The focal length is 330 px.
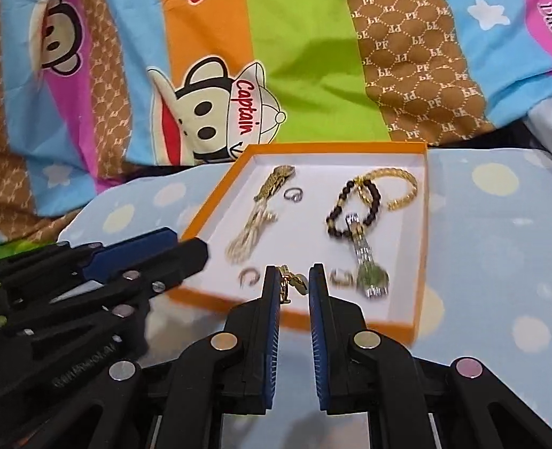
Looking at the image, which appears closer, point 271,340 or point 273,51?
point 271,340

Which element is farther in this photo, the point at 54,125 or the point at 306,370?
the point at 54,125

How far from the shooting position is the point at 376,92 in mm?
386

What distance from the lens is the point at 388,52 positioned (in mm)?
374

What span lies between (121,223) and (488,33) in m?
0.56

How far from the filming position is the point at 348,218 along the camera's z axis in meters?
0.29

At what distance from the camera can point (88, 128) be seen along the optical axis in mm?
556

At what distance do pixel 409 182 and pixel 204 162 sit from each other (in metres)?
0.30

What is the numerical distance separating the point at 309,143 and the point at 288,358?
23.1 centimetres

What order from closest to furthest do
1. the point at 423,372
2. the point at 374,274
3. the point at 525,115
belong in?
the point at 423,372, the point at 374,274, the point at 525,115

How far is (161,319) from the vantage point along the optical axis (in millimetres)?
269

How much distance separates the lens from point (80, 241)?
39.3 centimetres

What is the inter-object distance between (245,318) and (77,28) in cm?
70.8

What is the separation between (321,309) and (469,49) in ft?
1.40

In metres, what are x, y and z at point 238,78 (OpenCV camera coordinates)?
(-0.056, -0.209, 0.445)

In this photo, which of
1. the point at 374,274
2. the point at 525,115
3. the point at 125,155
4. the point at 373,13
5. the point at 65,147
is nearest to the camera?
the point at 374,274

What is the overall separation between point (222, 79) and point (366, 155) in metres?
0.25

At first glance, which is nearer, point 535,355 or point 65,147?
point 535,355

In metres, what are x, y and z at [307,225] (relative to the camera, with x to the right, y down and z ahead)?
(0.029, 0.001, 0.308)

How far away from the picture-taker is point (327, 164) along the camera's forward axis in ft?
1.19

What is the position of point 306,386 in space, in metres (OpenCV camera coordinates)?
(0.019, 0.106, 0.199)

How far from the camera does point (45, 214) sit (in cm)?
55.3

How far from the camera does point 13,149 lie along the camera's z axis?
46.4 cm
